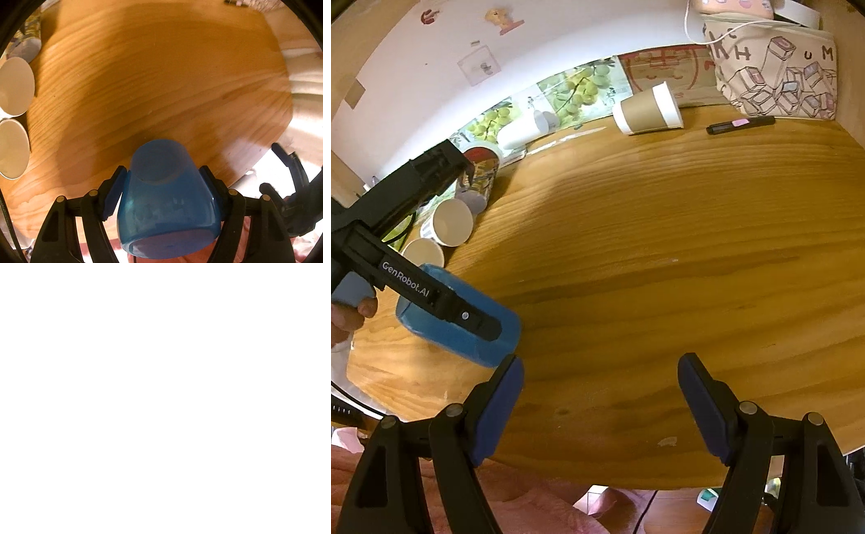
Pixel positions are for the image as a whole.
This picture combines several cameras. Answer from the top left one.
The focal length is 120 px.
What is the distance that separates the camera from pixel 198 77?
0.157 metres

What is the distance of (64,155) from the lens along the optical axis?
0.132 meters

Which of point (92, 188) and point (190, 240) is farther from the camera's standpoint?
point (92, 188)

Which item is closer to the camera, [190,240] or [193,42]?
[190,240]

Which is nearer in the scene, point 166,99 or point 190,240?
point 190,240

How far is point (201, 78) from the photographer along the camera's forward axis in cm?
15.8

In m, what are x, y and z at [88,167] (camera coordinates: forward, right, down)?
(0.145, -0.101, 0.045)

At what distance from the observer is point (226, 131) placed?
0.622 feet

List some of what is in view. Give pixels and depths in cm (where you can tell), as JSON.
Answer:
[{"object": "blue cup", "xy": [167, 204]}, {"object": "wooden table", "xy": [153, 81], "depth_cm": 14.3}]

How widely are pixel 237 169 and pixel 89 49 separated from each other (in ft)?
1.095

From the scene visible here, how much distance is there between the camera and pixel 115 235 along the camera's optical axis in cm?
18.1

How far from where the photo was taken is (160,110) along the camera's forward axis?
0.504 ft

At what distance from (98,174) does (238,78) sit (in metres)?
0.276

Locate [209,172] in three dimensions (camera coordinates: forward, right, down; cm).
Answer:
(9.7, 4.0, 3.2)

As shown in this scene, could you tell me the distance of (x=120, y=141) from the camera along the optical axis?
0.489ft

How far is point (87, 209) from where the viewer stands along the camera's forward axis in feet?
0.180

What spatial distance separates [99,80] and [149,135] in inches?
3.69

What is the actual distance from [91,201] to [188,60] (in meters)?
0.188
